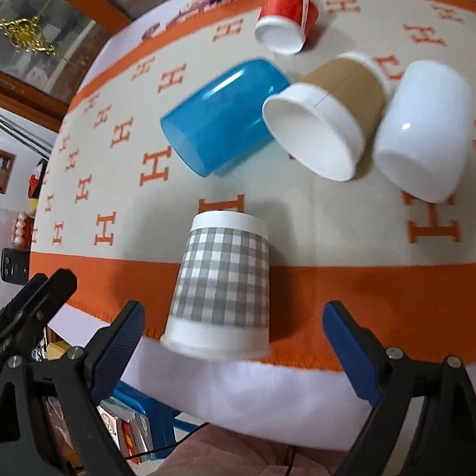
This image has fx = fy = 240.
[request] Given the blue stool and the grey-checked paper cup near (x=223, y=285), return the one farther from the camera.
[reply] the blue stool
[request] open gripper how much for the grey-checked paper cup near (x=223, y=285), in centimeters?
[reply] 5.7 centimetres
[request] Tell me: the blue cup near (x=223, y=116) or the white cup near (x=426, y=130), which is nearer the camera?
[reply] the white cup
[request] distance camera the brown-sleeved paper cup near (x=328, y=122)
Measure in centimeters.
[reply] 11.0 centimetres
